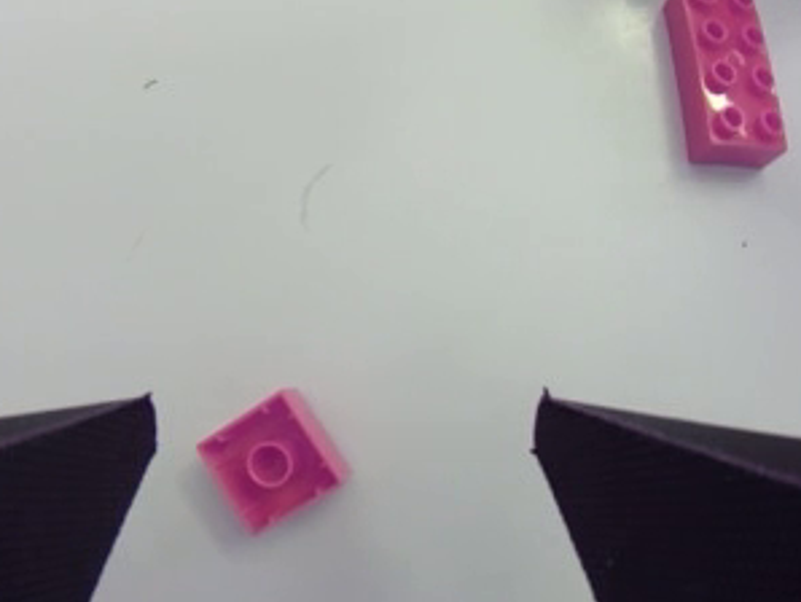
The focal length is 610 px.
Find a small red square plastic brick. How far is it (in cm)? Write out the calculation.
Pixel: (275, 463)
Opposite edges: (243, 414), (302, 504)
Span in pixels = √((302 − 243)² + (504 − 414)²) = 108 px
True span ≈ 3.0 cm
Distance = focal length × true span / span in pixels = 610 × 3.0 / 108 = 16.9 cm
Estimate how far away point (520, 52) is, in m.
0.20
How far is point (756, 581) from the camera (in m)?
0.05
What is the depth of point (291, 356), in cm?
18.9
